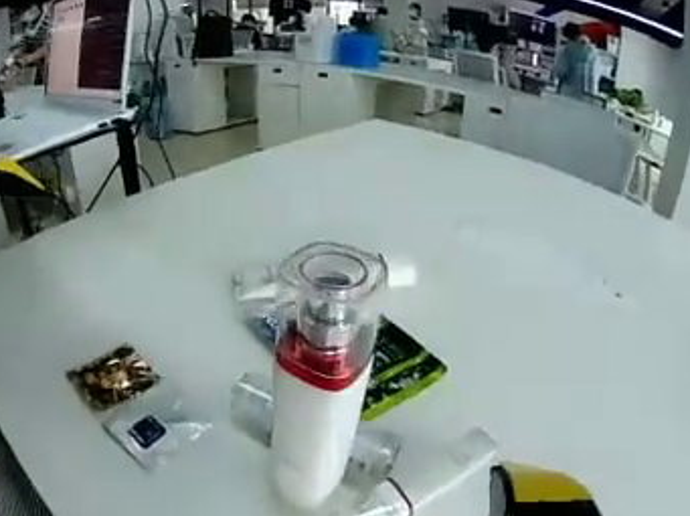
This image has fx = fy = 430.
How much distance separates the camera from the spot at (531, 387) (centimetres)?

The depth is 34.6 centimetres.

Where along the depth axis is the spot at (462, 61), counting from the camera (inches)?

Roughly 124.9 inches from the viewpoint.

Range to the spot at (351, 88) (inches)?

It's 102.7 inches away.

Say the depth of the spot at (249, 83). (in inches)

Around 142.6 inches.

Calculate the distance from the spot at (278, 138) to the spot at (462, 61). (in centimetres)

Somewhere around 166.3 centimetres.

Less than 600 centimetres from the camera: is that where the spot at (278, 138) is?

yes

